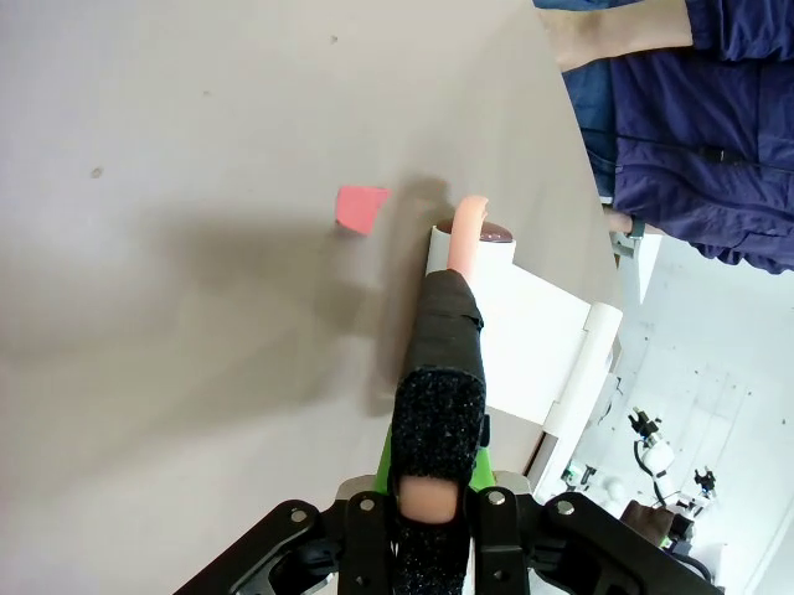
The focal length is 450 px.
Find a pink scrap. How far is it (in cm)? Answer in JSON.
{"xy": [361, 207], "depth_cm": 18.7}
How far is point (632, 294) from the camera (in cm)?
126.1
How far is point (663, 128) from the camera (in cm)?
46.3
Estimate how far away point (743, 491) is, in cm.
286.7
